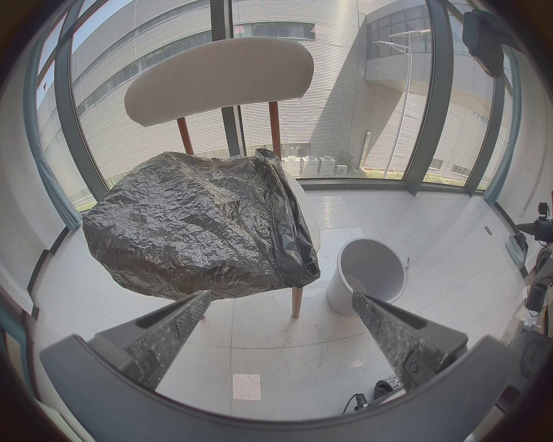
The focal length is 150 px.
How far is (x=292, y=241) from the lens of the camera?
0.589 ft

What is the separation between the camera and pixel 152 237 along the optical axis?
149mm

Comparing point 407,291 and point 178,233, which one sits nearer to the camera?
point 178,233

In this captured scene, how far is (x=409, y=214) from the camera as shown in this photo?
0.811m

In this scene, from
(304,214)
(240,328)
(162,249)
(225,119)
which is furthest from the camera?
(225,119)

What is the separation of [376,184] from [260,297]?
3.499ft

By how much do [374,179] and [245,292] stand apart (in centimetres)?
122.0

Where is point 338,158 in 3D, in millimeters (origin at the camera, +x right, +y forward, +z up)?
(407, 891, 409)

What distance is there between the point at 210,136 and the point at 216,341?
0.962 meters

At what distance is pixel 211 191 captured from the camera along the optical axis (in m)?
0.233

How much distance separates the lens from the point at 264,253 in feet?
0.581

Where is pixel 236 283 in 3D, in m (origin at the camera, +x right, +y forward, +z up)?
(-0.046, 0.161, -0.071)

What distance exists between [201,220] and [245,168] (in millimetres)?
221

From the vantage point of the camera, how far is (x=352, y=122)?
72.8 cm

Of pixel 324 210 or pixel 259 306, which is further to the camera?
pixel 324 210

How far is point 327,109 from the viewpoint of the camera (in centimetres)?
68.2

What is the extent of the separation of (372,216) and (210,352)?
3.375ft

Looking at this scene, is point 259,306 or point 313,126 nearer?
point 259,306

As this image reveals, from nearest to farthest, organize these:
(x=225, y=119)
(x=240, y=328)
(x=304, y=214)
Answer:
(x=304, y=214) → (x=240, y=328) → (x=225, y=119)

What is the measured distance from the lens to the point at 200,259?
0.499 feet

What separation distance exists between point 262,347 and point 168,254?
18.11 inches

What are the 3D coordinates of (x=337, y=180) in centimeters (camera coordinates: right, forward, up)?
(42.2, 97.4, 28.2)

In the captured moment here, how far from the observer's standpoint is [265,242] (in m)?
0.189
